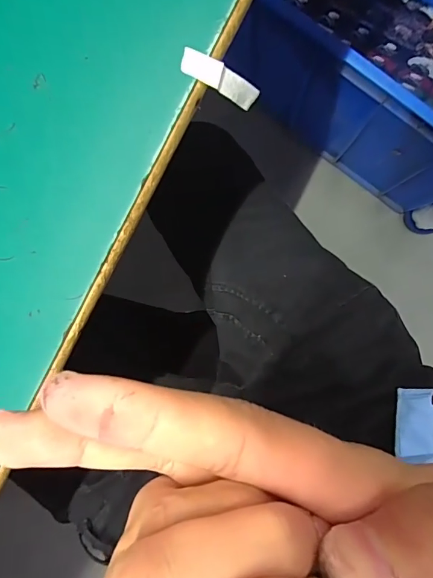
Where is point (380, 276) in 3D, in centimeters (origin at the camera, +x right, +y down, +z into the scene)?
(38.6, -3.1, 96.2)

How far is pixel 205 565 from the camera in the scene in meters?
0.08

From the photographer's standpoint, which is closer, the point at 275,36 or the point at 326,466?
the point at 326,466

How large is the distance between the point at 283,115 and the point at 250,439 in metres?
0.88

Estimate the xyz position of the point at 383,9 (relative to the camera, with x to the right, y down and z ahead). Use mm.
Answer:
(352, -590, 862)

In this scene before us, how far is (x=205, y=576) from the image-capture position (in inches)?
3.04

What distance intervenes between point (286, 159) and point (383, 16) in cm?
35.1

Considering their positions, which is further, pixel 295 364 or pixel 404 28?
pixel 404 28

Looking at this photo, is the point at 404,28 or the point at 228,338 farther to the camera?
the point at 404,28

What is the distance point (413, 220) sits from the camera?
913mm

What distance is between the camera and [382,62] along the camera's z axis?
2.433 feet

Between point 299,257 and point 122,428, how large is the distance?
0.34 metres

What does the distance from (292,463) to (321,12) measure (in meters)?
0.96

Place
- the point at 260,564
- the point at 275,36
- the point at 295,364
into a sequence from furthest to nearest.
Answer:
the point at 275,36, the point at 295,364, the point at 260,564

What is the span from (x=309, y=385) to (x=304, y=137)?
692 mm

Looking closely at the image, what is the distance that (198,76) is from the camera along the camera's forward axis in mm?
208

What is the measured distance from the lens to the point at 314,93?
745mm

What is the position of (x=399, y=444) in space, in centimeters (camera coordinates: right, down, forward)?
(15.0, 12.8, 33.5)

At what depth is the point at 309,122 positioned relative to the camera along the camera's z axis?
2.817ft

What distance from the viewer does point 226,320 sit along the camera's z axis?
1.438ft

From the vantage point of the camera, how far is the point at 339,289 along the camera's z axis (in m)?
0.41

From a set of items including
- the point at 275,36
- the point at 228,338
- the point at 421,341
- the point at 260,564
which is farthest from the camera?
the point at 421,341
